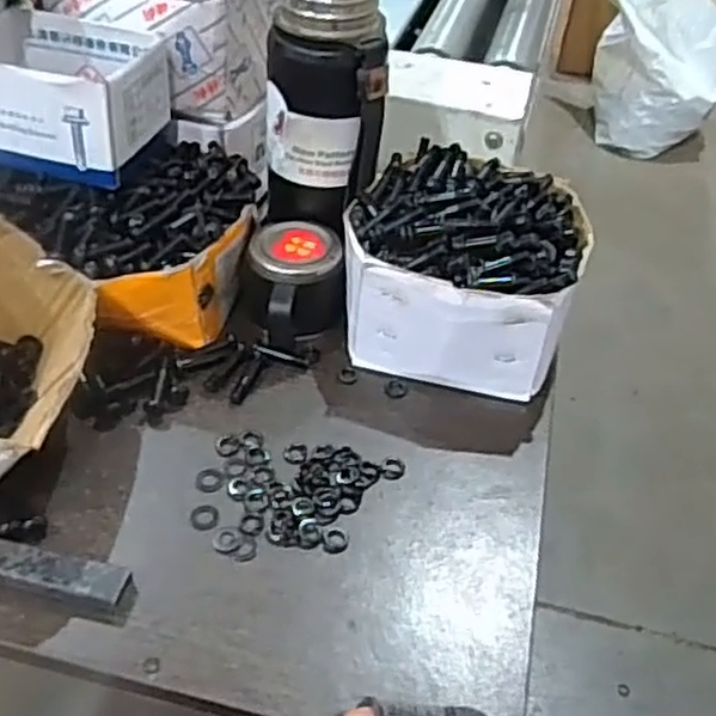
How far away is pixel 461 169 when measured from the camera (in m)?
0.570

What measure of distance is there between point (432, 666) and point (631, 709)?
2.624 ft

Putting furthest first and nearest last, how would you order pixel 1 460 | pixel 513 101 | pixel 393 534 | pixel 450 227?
pixel 513 101, pixel 450 227, pixel 393 534, pixel 1 460

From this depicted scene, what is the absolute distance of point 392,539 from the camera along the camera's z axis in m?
0.446

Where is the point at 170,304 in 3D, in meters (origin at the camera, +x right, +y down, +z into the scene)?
(-0.116, -0.033, 0.518)

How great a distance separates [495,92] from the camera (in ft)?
2.361

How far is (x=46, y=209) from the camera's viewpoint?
0.514 metres

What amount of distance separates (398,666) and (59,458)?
0.722ft

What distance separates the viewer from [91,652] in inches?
15.29

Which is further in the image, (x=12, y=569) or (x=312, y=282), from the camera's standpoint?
(x=312, y=282)

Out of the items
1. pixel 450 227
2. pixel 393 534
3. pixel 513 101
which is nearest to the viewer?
pixel 393 534

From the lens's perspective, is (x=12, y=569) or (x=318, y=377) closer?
(x=12, y=569)

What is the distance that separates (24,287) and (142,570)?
0.185m

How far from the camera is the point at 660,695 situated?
107.8cm

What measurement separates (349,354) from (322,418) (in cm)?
5.9

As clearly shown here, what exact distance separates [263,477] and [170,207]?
18.3 centimetres

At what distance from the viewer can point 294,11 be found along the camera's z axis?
0.501 m

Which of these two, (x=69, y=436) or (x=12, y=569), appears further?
(x=69, y=436)

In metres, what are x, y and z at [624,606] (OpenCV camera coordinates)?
(0.396, 0.370, 1.253)

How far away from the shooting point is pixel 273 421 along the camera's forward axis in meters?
0.500

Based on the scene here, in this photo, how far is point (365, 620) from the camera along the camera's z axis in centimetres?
40.8

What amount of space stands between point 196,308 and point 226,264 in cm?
3.7

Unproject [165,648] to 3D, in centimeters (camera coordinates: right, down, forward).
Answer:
(-9.0, 13.5, 39.3)
